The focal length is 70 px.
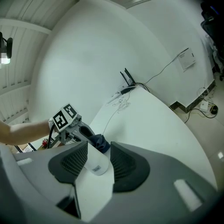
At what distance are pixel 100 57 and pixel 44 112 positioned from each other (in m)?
2.16

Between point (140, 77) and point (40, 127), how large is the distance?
3.546 feet

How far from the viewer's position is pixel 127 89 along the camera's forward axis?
68.2 cm

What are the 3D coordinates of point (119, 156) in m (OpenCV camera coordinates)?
(0.013, 0.063, 0.084)

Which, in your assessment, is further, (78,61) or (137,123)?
(78,61)

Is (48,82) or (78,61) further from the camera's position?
(48,82)

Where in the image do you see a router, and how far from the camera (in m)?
(127, 89), 0.680 m

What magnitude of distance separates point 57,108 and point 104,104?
1166mm

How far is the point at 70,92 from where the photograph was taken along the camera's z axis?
1.04m

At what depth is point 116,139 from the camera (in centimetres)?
26.2

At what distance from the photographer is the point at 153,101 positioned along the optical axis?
29.5cm

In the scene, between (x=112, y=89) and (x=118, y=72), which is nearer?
(x=118, y=72)

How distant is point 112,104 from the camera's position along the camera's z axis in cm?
72.2

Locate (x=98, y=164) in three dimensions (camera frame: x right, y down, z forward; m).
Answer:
(-0.031, 0.148, 0.156)

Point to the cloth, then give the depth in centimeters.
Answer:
[101,143], 22.0 centimeters

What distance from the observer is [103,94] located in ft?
3.31

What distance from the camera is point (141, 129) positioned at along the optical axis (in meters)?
0.22

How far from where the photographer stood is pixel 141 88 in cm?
54.2

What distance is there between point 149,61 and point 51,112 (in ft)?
7.65
